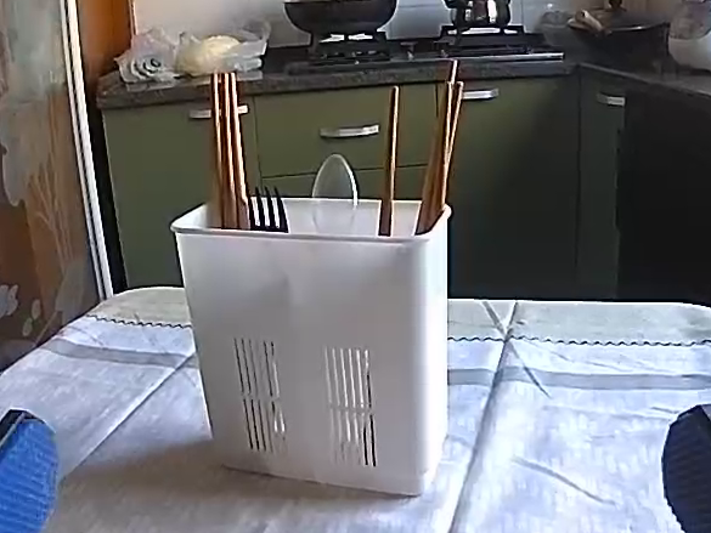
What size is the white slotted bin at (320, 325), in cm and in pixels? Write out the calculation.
Real size ~ 16.4 cm
Edges: (306, 479), (311, 199)
Apparent size = sqrt((311 - 306)**2 + (479 - 199)**2) = 280 px
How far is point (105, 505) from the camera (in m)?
0.405
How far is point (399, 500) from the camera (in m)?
0.400
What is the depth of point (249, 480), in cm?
42.7
